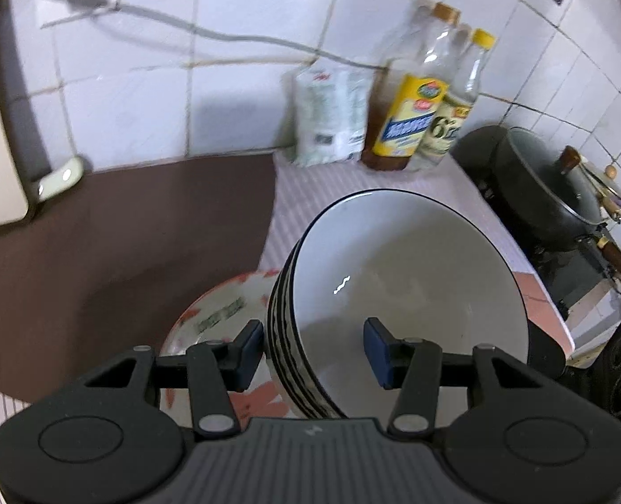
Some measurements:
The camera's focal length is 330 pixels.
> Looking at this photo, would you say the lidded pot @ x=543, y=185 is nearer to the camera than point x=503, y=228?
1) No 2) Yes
2)
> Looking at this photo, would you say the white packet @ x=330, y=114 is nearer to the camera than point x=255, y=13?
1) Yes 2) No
2)
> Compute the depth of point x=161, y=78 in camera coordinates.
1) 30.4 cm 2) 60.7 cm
1)
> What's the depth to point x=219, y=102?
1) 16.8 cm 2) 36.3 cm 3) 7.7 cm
2)
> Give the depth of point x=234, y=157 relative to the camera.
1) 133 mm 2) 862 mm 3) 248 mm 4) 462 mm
4)
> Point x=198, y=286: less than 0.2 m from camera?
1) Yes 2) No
2)
